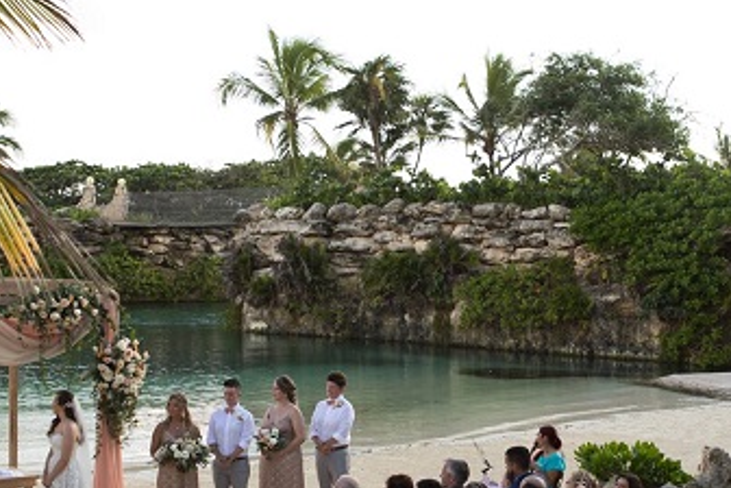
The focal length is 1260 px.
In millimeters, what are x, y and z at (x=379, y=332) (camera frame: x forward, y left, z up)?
(42084, -475, -2952)

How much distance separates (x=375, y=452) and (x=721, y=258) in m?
20.9

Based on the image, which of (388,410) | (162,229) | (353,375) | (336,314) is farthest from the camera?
(162,229)

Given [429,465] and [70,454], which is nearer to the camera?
[70,454]

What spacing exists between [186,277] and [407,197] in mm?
17784

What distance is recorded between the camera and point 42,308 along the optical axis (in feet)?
36.9

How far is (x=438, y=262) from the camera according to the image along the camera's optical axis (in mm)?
40572

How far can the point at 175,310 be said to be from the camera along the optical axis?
54.1 meters

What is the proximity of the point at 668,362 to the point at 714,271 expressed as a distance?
2929 millimetres

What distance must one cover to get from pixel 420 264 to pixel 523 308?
3.99m

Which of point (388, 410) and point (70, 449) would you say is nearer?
point (70, 449)

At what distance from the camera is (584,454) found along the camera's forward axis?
1347cm

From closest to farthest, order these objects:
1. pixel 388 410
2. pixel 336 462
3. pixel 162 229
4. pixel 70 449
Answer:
1. pixel 70 449
2. pixel 336 462
3. pixel 388 410
4. pixel 162 229

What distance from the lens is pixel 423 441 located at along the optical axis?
64.7 ft

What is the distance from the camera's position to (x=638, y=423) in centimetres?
2059

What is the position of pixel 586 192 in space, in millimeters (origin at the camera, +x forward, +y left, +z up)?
(38923, -6792, 1558)

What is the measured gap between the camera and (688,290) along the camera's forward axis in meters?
35.5

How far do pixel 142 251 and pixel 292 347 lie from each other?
19694 mm

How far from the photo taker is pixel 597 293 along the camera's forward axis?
125ft

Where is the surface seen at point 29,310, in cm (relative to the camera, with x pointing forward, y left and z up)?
(1126, 299, -59)

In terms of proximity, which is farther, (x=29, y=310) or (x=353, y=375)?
(x=353, y=375)

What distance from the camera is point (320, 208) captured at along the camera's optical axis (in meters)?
42.7

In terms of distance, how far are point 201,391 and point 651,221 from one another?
49.9 ft
